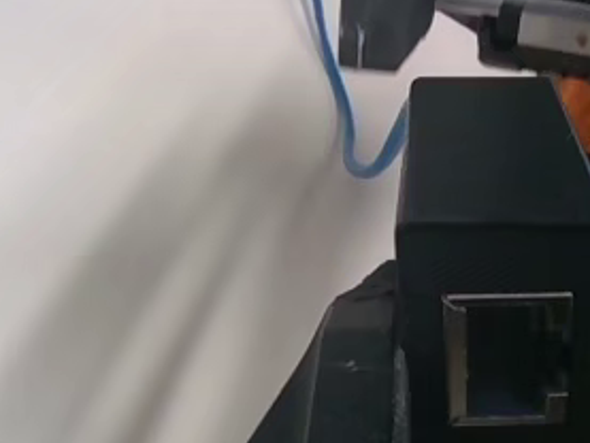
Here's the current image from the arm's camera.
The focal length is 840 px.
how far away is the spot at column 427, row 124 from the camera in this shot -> That's 102 millimeters.
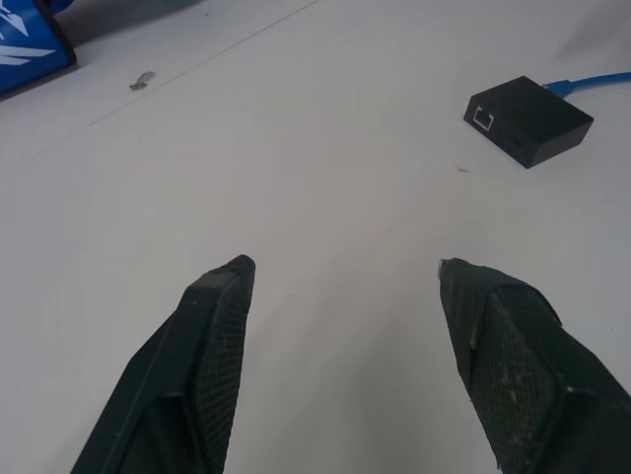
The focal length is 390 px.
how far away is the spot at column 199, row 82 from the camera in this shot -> That's 306 millimeters.
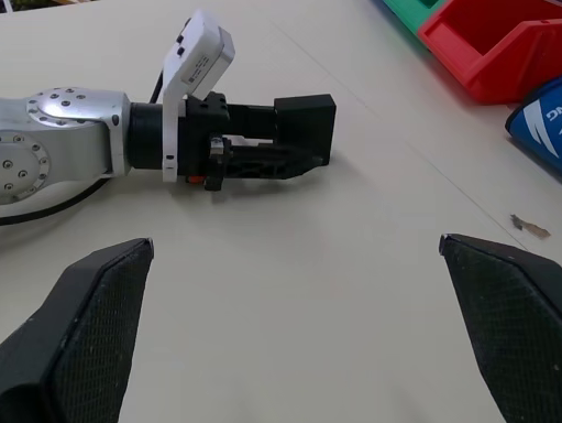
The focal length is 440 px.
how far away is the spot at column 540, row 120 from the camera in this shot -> That's 369 millimeters.
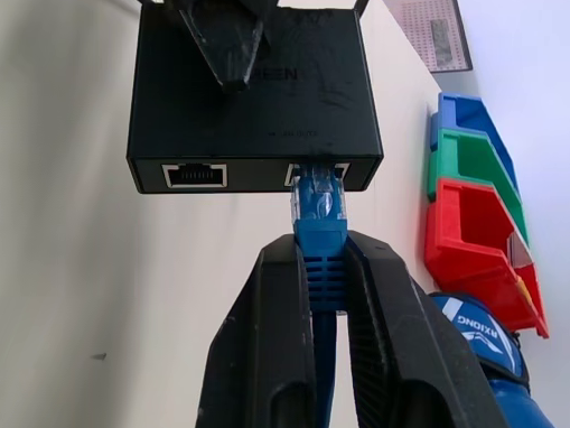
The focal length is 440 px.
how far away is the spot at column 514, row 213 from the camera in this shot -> That's 664 millimeters.
